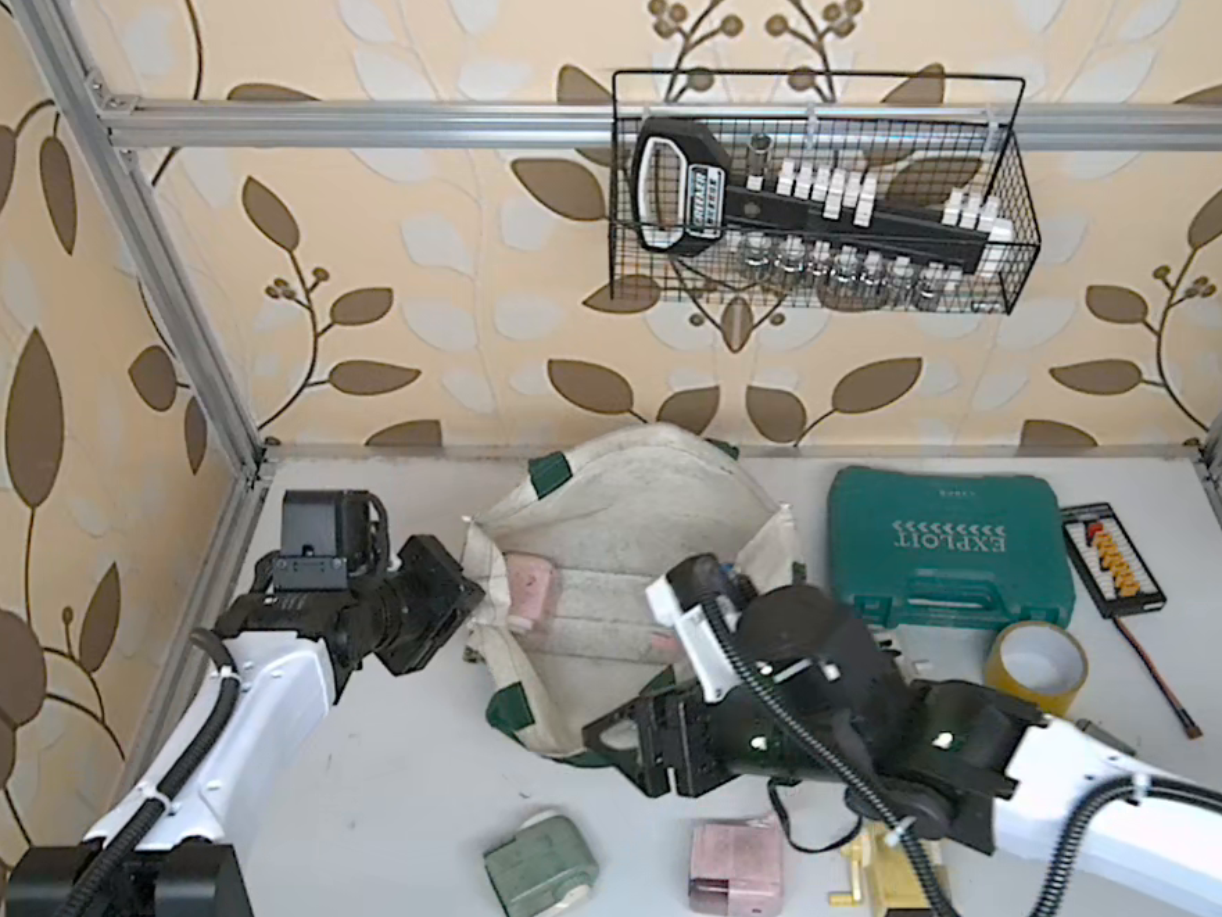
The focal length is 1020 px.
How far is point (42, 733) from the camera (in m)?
0.881
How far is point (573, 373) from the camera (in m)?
1.161
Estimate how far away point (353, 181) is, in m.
0.985
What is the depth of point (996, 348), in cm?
114.2
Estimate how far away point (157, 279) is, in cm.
103.7
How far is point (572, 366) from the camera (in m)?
1.161
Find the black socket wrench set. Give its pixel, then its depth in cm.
(774, 222), 86.7 cm
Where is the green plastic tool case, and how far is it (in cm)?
(918, 550), 106.7 cm
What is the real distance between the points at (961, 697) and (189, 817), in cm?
39.5
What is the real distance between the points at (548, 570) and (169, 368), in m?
0.492
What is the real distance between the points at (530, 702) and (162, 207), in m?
0.624
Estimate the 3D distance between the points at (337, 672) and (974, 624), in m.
0.652
